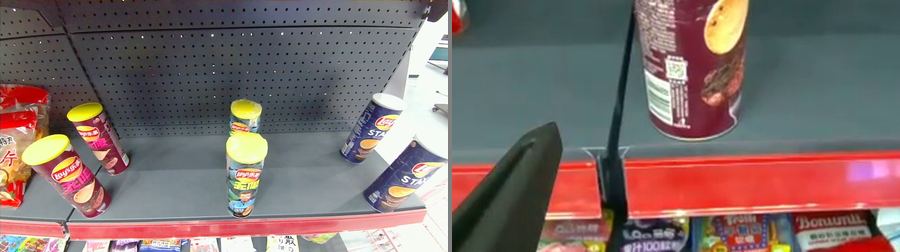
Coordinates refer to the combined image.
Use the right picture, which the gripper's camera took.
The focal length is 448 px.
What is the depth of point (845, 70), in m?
0.358
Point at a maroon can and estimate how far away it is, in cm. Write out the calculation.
Pixel: (682, 30)
Endpoints: (636, 23), (747, 23)
Size in the image = 747 - 636 = 111 px
Real size ≈ 6.3 cm
Distance from the camera = focal length · real size / size in the image = 448 · 6.3 / 111 = 25.4 cm
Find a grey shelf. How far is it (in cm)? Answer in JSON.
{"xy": [884, 85], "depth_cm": 34.3}
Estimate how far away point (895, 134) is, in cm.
30.4
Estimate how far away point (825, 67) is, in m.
0.360
